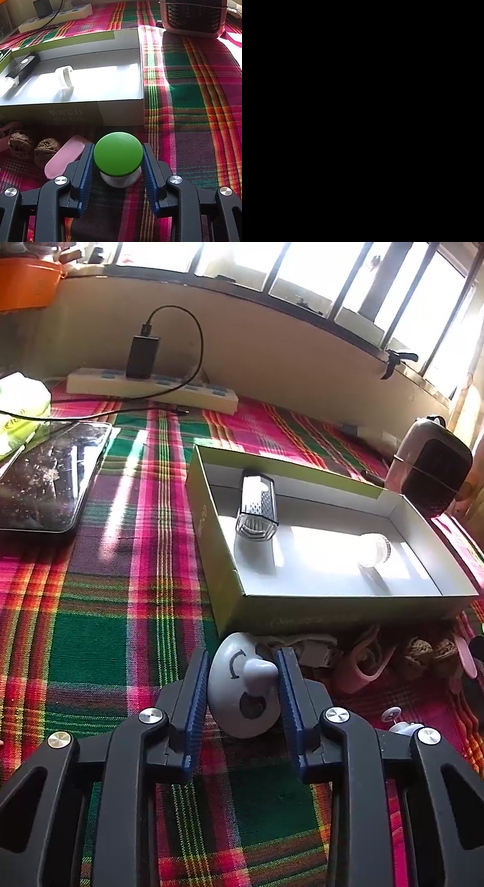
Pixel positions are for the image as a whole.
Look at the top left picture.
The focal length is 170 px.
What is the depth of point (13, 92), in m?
0.232
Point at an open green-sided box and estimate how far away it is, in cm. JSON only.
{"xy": [62, 115], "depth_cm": 15.4}
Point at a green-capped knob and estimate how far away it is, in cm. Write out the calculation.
Position in the image: (118, 154)
Opposite edges: (93, 156), (141, 162)
Size in the image = sqrt((141 - 93)^2 + (162 - 156)^2) = 48 px
Actual size: about 3.2 cm
Distance = focal length * actual size / size in the image = 170 * 3.2 / 48 = 11.3 cm
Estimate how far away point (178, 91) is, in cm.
18.2
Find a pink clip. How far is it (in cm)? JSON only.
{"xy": [0, 138], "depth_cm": 15.8}
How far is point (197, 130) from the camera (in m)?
0.145
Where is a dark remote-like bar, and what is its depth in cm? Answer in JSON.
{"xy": [22, 68], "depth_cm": 23.8}
